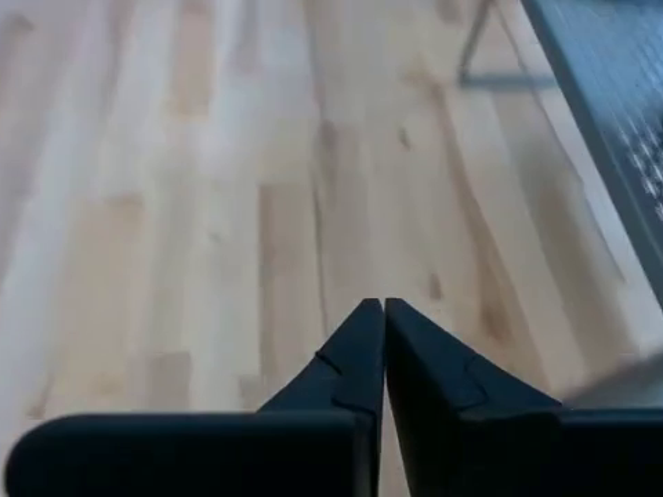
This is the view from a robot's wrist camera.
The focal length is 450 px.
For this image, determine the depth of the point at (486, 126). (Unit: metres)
The camera is 0.41 metres from the point at (486, 126).
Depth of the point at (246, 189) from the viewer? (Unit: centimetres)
Maybe 36 centimetres.
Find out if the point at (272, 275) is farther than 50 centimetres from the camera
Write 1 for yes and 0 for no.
0
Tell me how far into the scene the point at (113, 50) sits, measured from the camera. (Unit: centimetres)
It's roughly 44 centimetres from the lens.
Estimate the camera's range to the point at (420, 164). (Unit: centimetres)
Estimated at 38 centimetres.
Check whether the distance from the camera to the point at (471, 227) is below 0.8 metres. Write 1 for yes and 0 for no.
1
